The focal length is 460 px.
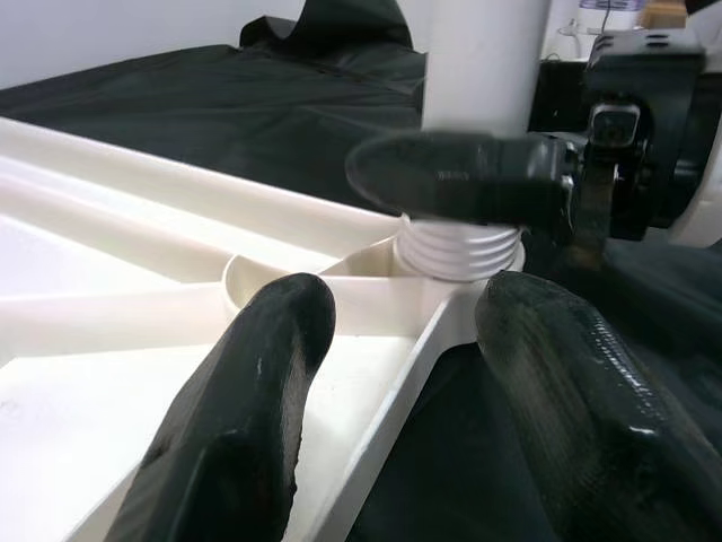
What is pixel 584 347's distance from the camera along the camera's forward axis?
0.217ft

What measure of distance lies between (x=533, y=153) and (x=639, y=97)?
0.100ft

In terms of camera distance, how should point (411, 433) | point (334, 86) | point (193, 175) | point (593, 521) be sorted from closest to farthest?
1. point (593, 521)
2. point (411, 433)
3. point (193, 175)
4. point (334, 86)

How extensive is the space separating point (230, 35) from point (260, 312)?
618 millimetres

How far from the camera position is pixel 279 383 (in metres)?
0.064

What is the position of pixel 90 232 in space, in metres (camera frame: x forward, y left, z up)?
(0.235, 0.141, 0.021)

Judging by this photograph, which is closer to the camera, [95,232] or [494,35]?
[494,35]

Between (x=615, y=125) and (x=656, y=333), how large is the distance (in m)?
0.115

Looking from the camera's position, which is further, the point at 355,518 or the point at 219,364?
the point at 355,518

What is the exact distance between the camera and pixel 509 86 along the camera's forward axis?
5.40 inches

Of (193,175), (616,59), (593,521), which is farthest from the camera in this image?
(193,175)

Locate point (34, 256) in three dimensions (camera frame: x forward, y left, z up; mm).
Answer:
(228, 165, 8)

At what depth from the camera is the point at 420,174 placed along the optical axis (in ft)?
0.446

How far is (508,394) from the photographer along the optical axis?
8.3cm

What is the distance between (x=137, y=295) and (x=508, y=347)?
0.140 m

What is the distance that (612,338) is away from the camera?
68 millimetres

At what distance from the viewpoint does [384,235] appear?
0.624 ft

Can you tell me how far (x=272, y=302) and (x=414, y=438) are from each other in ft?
0.306

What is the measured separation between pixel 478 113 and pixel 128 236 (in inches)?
7.01

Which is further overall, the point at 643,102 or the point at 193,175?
the point at 193,175

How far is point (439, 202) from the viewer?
136mm

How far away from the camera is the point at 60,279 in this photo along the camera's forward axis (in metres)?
0.214

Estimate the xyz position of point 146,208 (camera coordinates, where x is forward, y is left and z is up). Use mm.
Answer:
(241, 115, 34)
